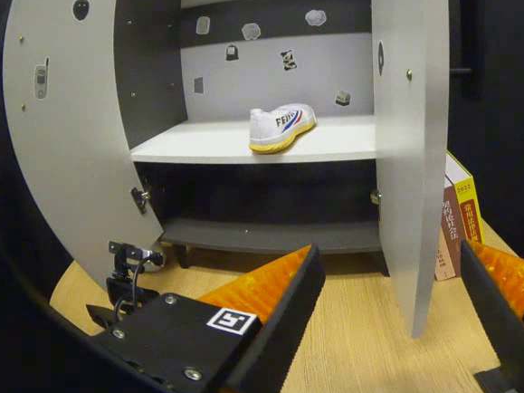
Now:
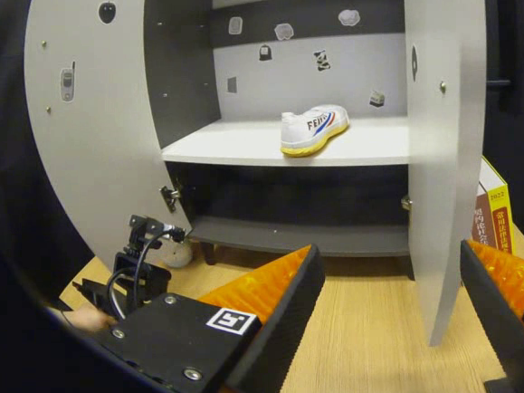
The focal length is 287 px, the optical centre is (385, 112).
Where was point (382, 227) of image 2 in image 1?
[351, 223]
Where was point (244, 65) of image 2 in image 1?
[211, 65]
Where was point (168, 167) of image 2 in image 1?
[138, 167]
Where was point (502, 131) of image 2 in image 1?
[466, 127]
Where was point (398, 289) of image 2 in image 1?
[373, 285]
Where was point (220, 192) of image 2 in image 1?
[189, 193]
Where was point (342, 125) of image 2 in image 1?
[309, 123]
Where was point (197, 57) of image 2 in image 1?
[165, 57]
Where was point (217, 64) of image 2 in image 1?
[184, 64]
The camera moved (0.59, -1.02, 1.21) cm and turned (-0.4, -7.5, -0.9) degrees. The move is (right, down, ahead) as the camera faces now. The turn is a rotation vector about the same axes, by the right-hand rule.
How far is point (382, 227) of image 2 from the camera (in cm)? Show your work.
Same point in image 1: (351, 223)
Lens distortion: too large to triangulate
Depth ~ 50.3 cm
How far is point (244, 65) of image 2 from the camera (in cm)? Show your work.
Same point in image 1: (211, 65)
Lens distortion: too large to triangulate
Depth ~ 67.4 cm
